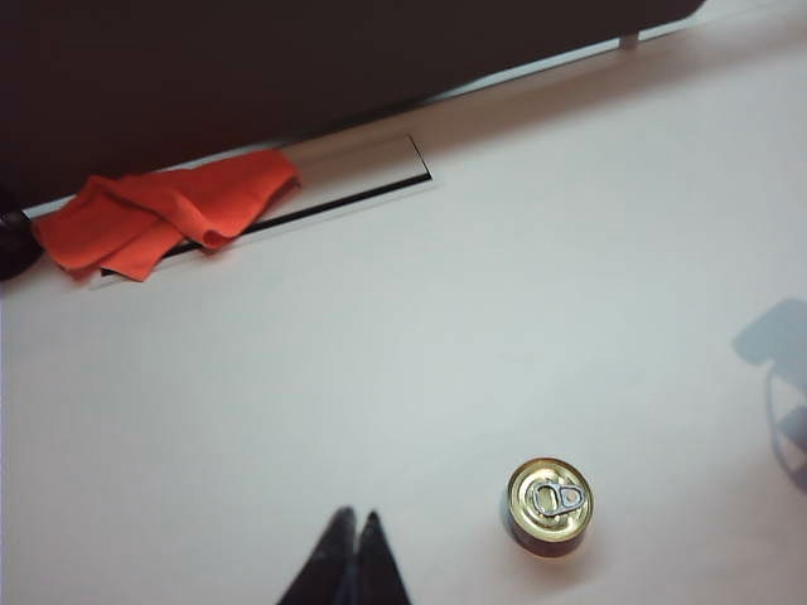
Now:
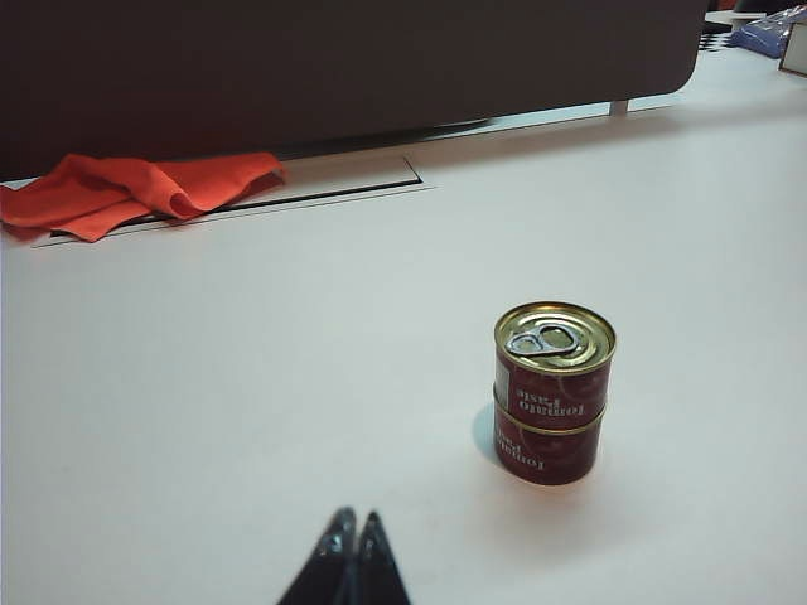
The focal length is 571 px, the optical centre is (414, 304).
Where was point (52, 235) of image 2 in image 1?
[103, 273]
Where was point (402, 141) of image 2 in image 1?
[407, 106]
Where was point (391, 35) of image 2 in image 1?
[387, 17]
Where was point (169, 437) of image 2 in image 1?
[260, 514]
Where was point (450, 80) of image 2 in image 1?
[452, 48]
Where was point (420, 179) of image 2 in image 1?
[429, 173]
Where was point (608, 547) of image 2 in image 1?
out of view
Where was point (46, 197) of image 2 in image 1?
[83, 224]
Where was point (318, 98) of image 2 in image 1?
[319, 88]
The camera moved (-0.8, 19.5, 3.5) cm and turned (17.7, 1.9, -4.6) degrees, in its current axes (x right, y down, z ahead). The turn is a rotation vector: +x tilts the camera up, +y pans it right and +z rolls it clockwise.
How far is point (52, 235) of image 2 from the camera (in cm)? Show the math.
In image 1: (103, 273)
Lens distortion: small
With the camera's turn undone = (103, 273) rotated by (-17.7, -1.9, 4.6) degrees = (66, 426)
Shift in y = 426 - 235 = 191 px
Pixels from centre = 426 - 304 = 122 px
Depth = (focal length * move down - pixels from centre * move ahead) / shift = (571 * 19.5 - 122 * 3.5) / 191 = (11134.5 - 427) / 191 = 10707.5 / 191 = 56.1 cm
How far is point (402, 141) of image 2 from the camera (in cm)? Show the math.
In image 1: (407, 106)
Lens distortion: small
With the camera's turn undone = (407, 106) rotated by (-17.7, -1.9, 4.6) degrees = (397, 289)
Shift in y = 289 - 141 = 148 px
Pixels from centre = 289 - 304 = -15 px
Depth = (focal length * move down - pixels from centre * move ahead) / shift = (571 * 19.5 - (-15) * 3.5) / 148 = (11134.5 - (-52.5)) / 148 = 11187 / 148 = 75.6 cm
